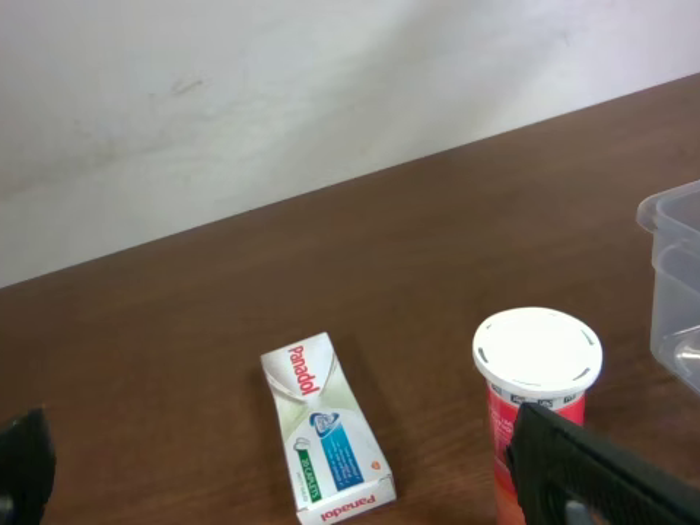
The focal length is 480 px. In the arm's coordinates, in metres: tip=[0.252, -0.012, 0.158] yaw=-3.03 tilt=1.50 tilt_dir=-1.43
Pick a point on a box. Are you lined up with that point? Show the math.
Box: pixel (337, 465)
Where the gripper would land if it went straight down: below the image
Gap right in the image ≈ -0.012 m
Gap up in the image ≈ 0.095 m
Image right, in the arm's axes = (cos(yaw), sin(yaw)) = (cos(-3.03), sin(-3.03)) = (-0.994, -0.111)
Image up, in the arm's axes = (-sin(yaw), cos(yaw)) = (0.111, -0.994)
Move = gap right * image right + gap up * image up = -0.012 * (-0.994, -0.111) + 0.095 * (0.111, -0.994) = (0.022, -0.093) m
Goal = tip + move = (0.252, -0.012) + (0.022, -0.093) = (0.274, -0.105) m
Distance to move = sqrt(0.022^2 + (-0.093)^2) = 0.096 m
Lined up (within 0.02 m)? 0.096 >= 0.02, so no
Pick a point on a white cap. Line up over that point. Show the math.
White cap: pixel (535, 344)
Where the gripper would land if it went straight down: below the image
Gap right in the image ≈ 0.069 m
Gap up in the image ≈ 0.047 m
Image right, in the arm's axes = (cos(yaw), sin(yaw)) = (cos(-3.03), sin(-3.03)) = (-0.994, -0.111)
Image up, in the arm's axes = (-sin(yaw), cos(yaw)) = (0.111, -0.994)
Move = gap right * image right + gap up * image up = 0.069 * (-0.994, -0.111) + 0.047 * (0.111, -0.994) = (-0.063, -0.054) m
Goal = tip + move = (0.252, -0.012) + (-0.063, -0.054) = (0.189, -0.066) m
Distance to move = sqrt((-0.063)^2 + (-0.054)^2) = 0.083 m
Already lined up (within 0.02 m)? 0.083 >= 0.02, so no
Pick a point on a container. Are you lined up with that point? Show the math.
Container: pixel (697, 216)
Where the gripper would land if it went straight down: below the image
Gap right in the image ≈ 0.199 m
Gap up in the image ≈ 0.159 m
Image right, in the arm's axes = (cos(yaw), sin(yaw)) = (cos(-3.03), sin(-3.03)) = (-0.994, -0.111)
Image up, in the arm's axes = (-sin(yaw), cos(yaw)) = (0.111, -0.994)
Move = gap right * image right + gap up * image up = 0.199 * (-0.994, -0.111) + 0.159 * (0.111, -0.994) = (-0.180, -0.180) m
Goal = tip + move = (0.252, -0.012) + (-0.180, -0.180) = (0.072, -0.192) m
Distance to move = sqrt((-0.180)^2 + (-0.180)^2) = 0.255 m
Lined up (within 0.02 m)? 0.255 >= 0.02, so no
